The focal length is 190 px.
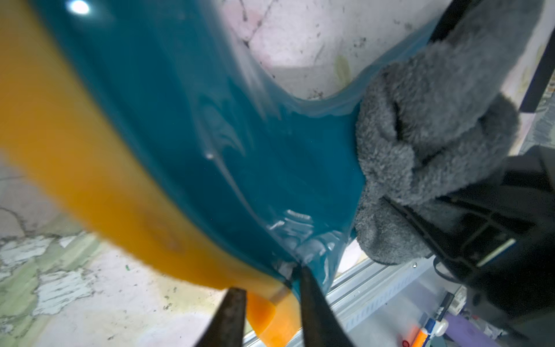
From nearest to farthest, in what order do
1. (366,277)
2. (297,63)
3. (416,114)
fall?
(416,114) → (297,63) → (366,277)

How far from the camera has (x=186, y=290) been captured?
146 millimetres

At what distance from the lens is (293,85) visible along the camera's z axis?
13.1cm

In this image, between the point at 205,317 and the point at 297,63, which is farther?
the point at 205,317

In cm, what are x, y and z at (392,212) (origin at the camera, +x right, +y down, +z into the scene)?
(8.3, 2.8, 13.6)

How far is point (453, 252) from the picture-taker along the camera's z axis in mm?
116

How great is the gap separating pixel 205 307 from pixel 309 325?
0.412ft

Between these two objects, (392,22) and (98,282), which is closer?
(98,282)

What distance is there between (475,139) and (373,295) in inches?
11.92

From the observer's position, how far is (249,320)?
0.12m

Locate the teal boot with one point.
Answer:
(240, 135)

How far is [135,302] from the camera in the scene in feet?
0.43

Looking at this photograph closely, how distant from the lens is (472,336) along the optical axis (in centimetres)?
57.5

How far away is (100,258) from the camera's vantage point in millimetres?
112

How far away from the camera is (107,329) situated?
12.8cm

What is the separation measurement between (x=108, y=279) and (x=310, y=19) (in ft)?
0.64

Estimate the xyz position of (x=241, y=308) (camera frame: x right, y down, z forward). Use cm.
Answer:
(-1.2, 5.0, 7.5)

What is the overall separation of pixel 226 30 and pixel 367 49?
11.0 centimetres
